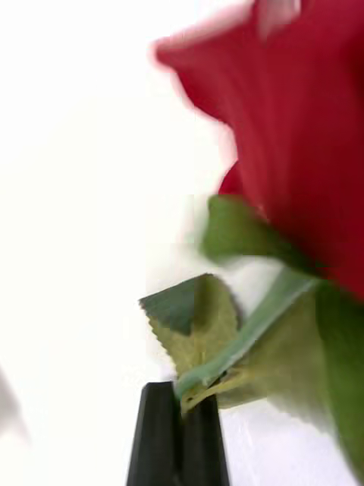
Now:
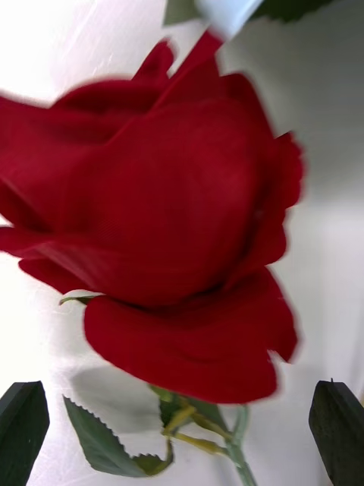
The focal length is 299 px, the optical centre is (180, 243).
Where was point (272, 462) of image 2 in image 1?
out of view
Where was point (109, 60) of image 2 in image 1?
out of view
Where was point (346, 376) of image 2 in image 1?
out of view
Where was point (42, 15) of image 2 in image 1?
out of view
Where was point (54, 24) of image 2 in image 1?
out of view
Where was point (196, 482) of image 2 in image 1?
out of view
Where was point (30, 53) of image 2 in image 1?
out of view
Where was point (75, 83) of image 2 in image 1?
out of view
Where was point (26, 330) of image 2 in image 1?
out of view
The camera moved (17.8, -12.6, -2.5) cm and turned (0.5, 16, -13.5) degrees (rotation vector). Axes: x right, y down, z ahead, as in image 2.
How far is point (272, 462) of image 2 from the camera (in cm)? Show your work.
In image 1: out of view, so can't triangulate
Depth by eye ≈ 13.9 cm
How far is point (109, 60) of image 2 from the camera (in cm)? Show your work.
In image 1: out of view, so can't triangulate
Depth by eye ≈ 10.5 cm
